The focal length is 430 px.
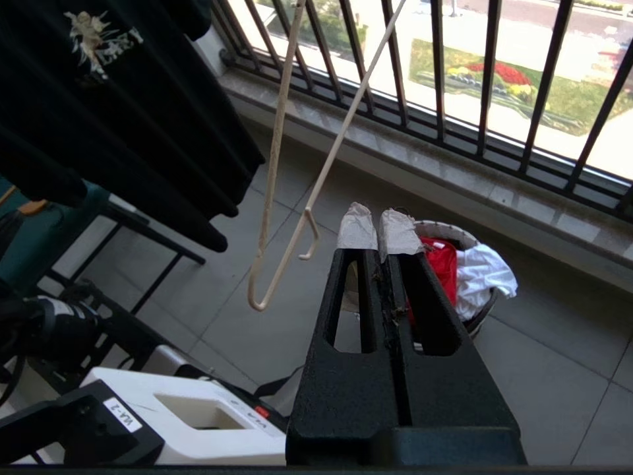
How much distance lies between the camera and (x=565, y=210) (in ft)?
3.700

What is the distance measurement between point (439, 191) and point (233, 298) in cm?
87.8

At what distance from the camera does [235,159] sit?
1.079 metres

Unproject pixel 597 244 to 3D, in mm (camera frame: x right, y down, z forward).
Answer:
(729, 18, 1071)

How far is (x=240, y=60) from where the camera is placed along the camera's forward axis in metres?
1.712

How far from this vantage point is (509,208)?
1.184 m

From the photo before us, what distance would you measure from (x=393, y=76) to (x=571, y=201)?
0.604 meters

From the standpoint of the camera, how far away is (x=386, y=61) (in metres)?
1.176

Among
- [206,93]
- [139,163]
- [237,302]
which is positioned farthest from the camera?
[237,302]

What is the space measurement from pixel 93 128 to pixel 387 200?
1068 mm

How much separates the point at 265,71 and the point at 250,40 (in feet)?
0.415

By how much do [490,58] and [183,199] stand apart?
2.458 ft

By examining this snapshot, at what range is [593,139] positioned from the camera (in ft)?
2.979

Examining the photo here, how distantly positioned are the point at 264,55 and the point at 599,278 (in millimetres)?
1382

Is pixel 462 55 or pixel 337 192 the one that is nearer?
pixel 462 55

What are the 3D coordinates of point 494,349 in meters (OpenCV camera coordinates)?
(0.554, 0.347, 1.304)

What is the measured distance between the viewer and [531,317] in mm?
1294

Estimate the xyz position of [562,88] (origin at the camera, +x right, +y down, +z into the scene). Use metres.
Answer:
(0.527, -0.320, 0.891)

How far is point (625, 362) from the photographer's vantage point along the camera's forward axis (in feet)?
3.835

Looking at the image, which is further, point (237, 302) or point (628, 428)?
point (237, 302)

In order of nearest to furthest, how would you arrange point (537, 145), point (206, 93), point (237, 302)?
point (206, 93) → point (537, 145) → point (237, 302)

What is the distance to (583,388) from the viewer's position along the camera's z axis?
1.186 meters

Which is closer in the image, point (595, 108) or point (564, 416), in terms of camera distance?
point (595, 108)
